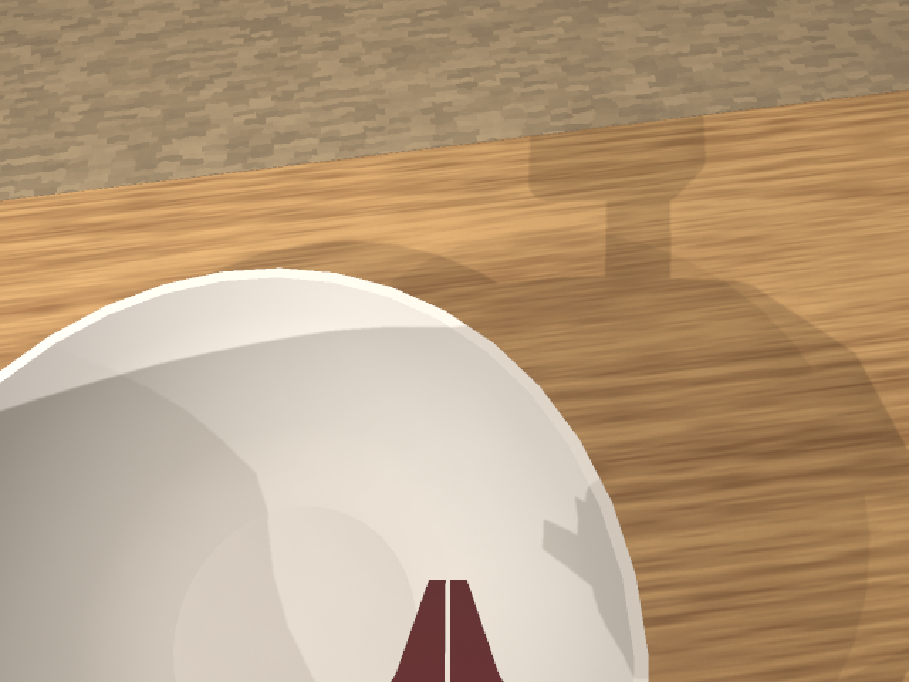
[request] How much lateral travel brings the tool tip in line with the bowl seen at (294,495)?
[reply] 5.1 cm left.
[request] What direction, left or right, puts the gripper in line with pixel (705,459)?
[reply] Right.
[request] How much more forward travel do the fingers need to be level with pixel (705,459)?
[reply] Approximately 6.7 cm.
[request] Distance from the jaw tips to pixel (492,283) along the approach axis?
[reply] Approximately 10.6 cm.
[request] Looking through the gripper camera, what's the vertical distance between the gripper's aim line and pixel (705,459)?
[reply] 1.0 cm up.
